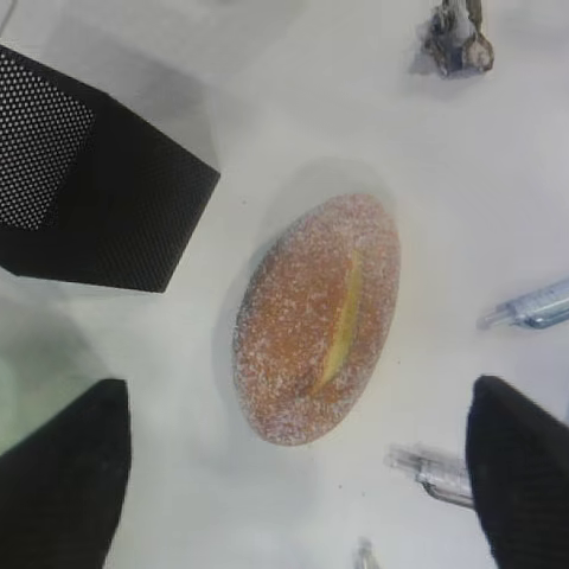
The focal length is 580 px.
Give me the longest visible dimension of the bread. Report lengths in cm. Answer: 11.2 cm
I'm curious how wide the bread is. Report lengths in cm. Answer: 5.9 cm
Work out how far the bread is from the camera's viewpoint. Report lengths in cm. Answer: 22.4 cm
